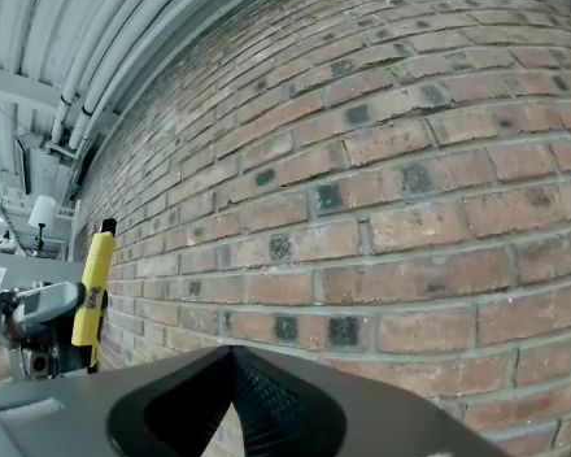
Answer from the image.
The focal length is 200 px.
- between the knife located at (x=95, y=286) and the surface at (x=266, y=312) which is further from camera
- The surface at (x=266, y=312).
- between the surface at (x=153, y=90) and the surface at (x=121, y=366) which is further from camera
- The surface at (x=153, y=90).
- between the surface at (x=393, y=325) and the surface at (x=336, y=127) which is further from camera
- The surface at (x=336, y=127).
- what is distance of the surface at (x=288, y=199) to the camera
I need it in inches. Round it.
- 12 inches.
- Please give distance of the surface at (x=393, y=325) from the knife located at (x=95, y=286). I need it in inches. Round it.
- 13 inches.
- I'd like the distance from the camera to the surface at (x=275, y=333). I need it in inches. Round it.
- 10 inches.
- how far is it the surface at (x=275, y=333) to the surface at (x=121, y=366)
I need it in inches. Round it.
- 27 inches.
- How far apart, point to point, are the surface at (x=288, y=199) and the surface at (x=336, y=127) (inches)? Round it.
- 5 inches.
